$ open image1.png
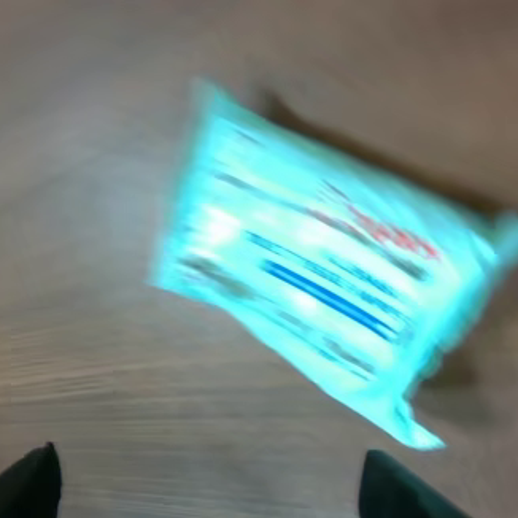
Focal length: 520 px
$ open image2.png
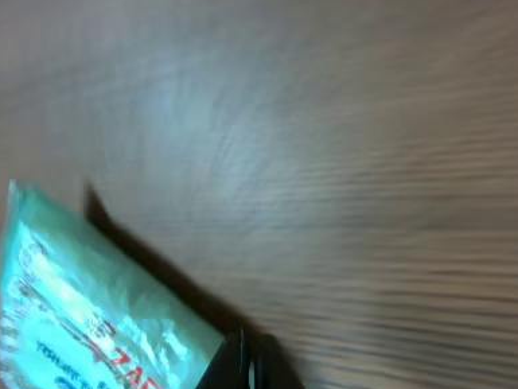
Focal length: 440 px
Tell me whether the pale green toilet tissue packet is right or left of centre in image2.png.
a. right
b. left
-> b.
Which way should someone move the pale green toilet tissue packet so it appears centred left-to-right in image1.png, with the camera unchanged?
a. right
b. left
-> b.
